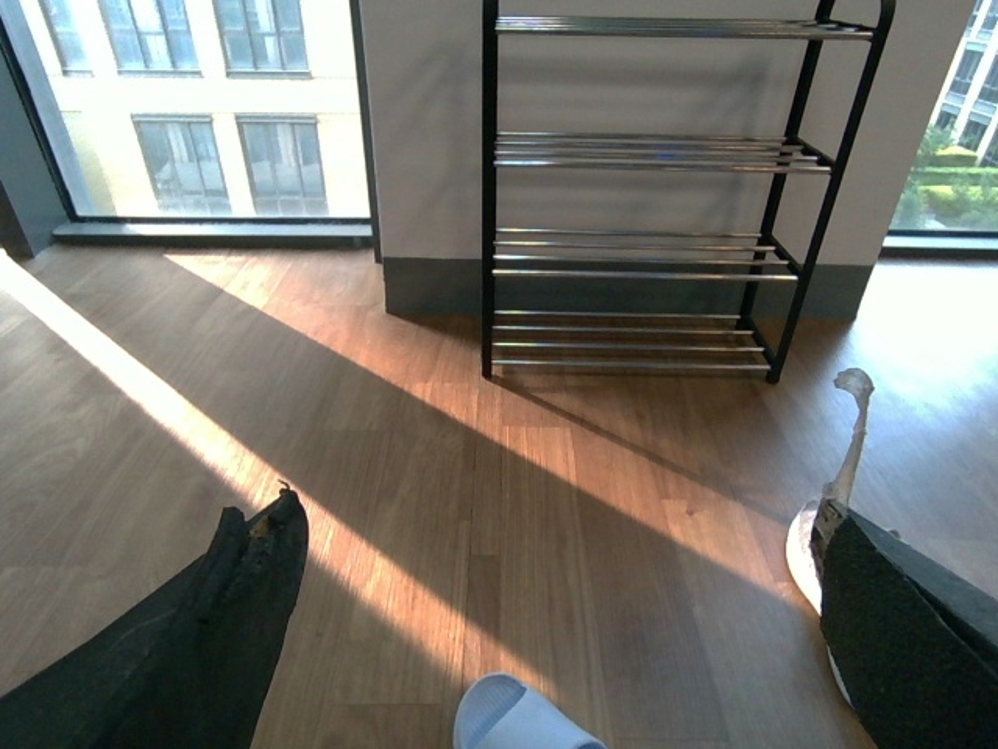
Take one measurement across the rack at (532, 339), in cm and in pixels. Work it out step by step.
Physical span: about 51.3 cm
Edge pixels: (482, 191), (838, 191)
Span in pixels = 838 - 482 = 356 px
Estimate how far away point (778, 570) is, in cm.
70.8
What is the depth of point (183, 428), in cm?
91.6
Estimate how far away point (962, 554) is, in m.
0.727
